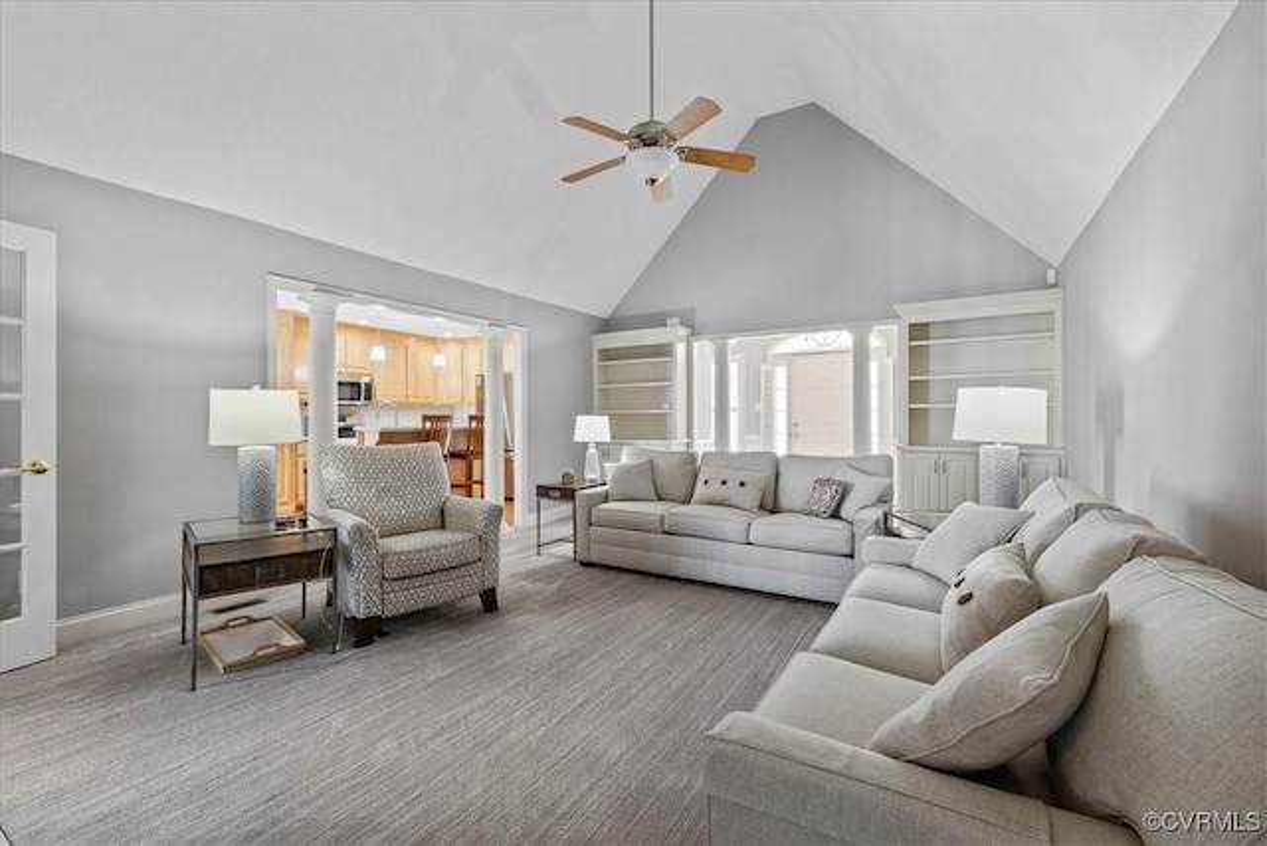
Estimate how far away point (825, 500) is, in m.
3.910
